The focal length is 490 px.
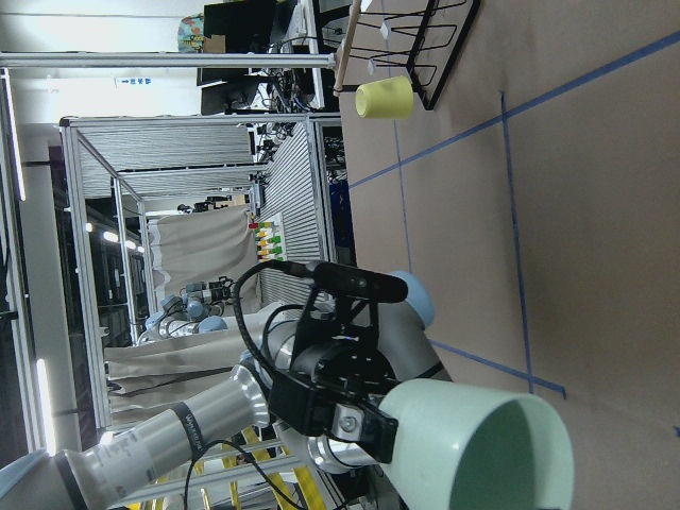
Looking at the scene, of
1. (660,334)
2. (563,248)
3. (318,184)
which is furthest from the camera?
(318,184)

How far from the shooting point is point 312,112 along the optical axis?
2143 mm

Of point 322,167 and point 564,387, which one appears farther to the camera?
point 322,167

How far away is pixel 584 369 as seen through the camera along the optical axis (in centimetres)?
64.7

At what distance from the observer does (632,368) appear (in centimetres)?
56.9

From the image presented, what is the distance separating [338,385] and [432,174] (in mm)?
705

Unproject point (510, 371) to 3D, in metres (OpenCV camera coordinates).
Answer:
(0.278, 0.194, 0.808)

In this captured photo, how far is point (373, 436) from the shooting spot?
0.31 meters

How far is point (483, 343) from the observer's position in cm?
87.8

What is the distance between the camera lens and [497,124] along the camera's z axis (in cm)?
76.1

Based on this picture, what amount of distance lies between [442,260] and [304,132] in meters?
1.38

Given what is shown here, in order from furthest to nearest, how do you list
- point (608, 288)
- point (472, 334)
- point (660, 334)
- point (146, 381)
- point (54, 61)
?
point (146, 381), point (54, 61), point (472, 334), point (608, 288), point (660, 334)

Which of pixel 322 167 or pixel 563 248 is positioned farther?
pixel 322 167

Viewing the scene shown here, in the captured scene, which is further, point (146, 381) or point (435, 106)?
point (146, 381)

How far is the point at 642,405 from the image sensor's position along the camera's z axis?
56.2 cm

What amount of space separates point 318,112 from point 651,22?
5.730ft

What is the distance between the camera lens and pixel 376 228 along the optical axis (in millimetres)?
1334

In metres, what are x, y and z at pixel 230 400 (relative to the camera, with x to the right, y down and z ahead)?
(-0.134, 0.177, 0.594)

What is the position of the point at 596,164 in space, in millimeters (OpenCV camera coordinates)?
(304, -106, 585)

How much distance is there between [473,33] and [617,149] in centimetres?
35.2

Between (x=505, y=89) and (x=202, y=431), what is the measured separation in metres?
0.63

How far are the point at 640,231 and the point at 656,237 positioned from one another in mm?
20

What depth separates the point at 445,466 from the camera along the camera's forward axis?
263 mm
